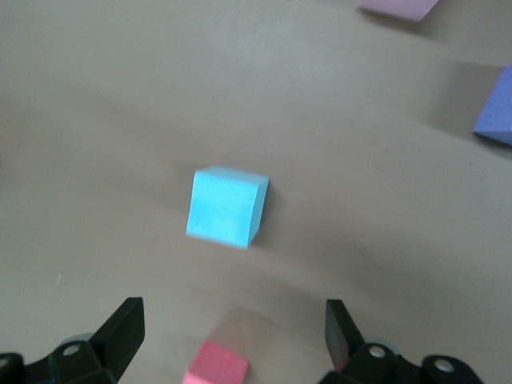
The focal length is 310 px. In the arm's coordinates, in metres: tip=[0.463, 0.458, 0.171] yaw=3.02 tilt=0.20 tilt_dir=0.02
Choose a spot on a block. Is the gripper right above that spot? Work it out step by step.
Block: pixel (493, 124)
Going straight down, the gripper lands at: (279, 224)
Error right in the picture ≈ 0.180 m
Error up in the picture ≈ 0.099 m
Picture right, in the arm's axes = (cos(yaw), sin(yaw)) = (cos(3.02), sin(3.02)) = (-0.993, 0.121)
Picture up, in the arm's axes = (-sin(yaw), cos(yaw)) = (-0.121, -0.993)
Move = error right × picture right + error up × picture up = 0.180 × (-0.993, 0.121) + 0.099 × (-0.121, -0.993) = (-0.191, -0.077) m
Goal = tip + move = (0.463, 0.458) + (-0.191, -0.077) = (0.272, 0.381) m
Length of the move = √((-0.191)² + (-0.077)²) = 0.206 m
Lined up (within 0.02 m)? 0.206 ≥ 0.02, so no
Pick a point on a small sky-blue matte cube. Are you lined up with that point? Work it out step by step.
Small sky-blue matte cube: pixel (228, 196)
Going straight down, the gripper lands at: (279, 224)
Error right in the picture ≈ -0.038 m
Error up in the picture ≈ 0.040 m
Picture right, in the arm's axes = (cos(yaw), sin(yaw)) = (cos(3.02), sin(3.02)) = (-0.993, 0.121)
Picture up, in the arm's axes = (-sin(yaw), cos(yaw)) = (-0.121, -0.993)
Move = error right × picture right + error up × picture up = -0.038 × (-0.993, 0.121) + 0.040 × (-0.121, -0.993) = (0.033, -0.044) m
Goal = tip + move = (0.463, 0.458) + (0.033, -0.044) = (0.496, 0.414) m
Length of the move = √(0.033² + (-0.044)²) = 0.055 m
Lined up (within 0.02 m)? 0.055 ≥ 0.02, so no
